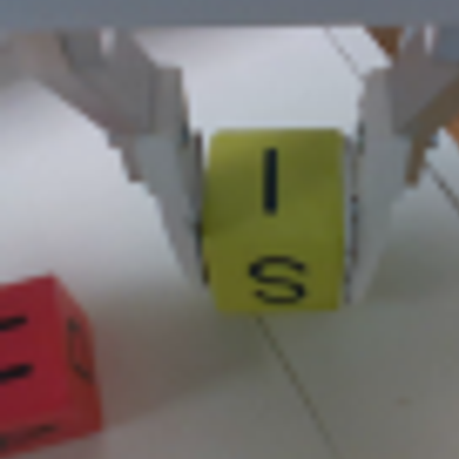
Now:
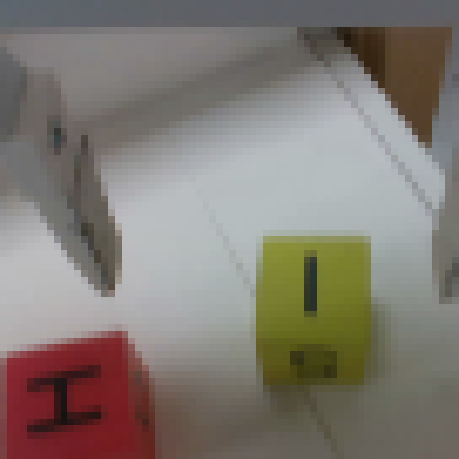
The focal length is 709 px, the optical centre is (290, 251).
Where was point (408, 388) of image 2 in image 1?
[376, 321]
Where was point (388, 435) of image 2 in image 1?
[356, 373]
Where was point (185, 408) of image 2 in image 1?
[131, 355]
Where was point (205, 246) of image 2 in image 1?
hidden
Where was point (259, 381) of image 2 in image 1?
[213, 321]
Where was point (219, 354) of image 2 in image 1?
[166, 293]
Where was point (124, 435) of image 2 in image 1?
[59, 392]
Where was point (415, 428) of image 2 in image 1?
[385, 364]
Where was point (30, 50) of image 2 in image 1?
out of view
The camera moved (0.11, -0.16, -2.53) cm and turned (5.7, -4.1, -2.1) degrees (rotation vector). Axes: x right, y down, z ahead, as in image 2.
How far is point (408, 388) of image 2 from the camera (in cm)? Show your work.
Match in image 1: (376, 321)
Lens distortion: small
With the camera's turn undone = (376, 321) rotated by (-5.7, 4.1, 2.1) degrees = (426, 399)
Parallax in x = 426 - 408 = 18 px
Pixels from centre = 426 - 290 = 136 px
Depth = (focal length * move right - pixels from centre * move ahead) / parallax = (709 * 0.11 - 136 * (-2.53)) / 18 = (77.99 - (-344.08)) / 18 = 422.07 / 18 = 23.4 cm
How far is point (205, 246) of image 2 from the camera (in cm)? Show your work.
Match in image 1: hidden, so can't triangulate
Depth ≈ 25.7 cm
